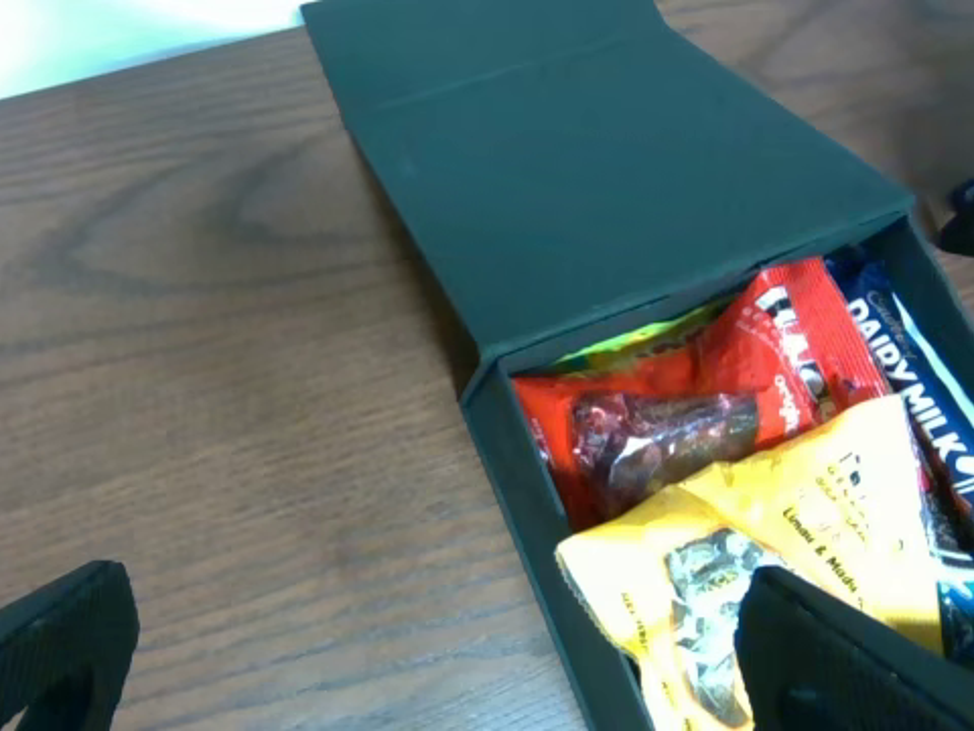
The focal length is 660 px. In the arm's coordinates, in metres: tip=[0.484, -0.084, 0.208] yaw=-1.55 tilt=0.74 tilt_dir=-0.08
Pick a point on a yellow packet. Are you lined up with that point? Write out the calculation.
Yellow packet: pixel (806, 508)
Where the gripper would land if lowered straight down: (384, 571)
Error right in the picture ≈ 0.154 m
Error up in the picture ≈ 0.025 m
Picture right, in the arm's axes = (cos(yaw), sin(yaw)) = (cos(-1.55), sin(-1.55)) = (0.021, -1.000)
Picture up, in the arm's axes = (-sin(yaw), cos(yaw)) = (1.000, 0.021)
Move = error right · picture right + error up · picture up = 0.154 · (0.021, -1.000) + 0.025 · (1.000, 0.021) = (0.028, -0.153) m
Goal = tip + move = (0.484, -0.084) + (0.028, -0.153) = (0.512, -0.237) m
Length of the move = √(0.028² + (-0.153)²) = 0.156 m
Lined up (within 0.02 m)? 0.156 ≥ 0.02, so no
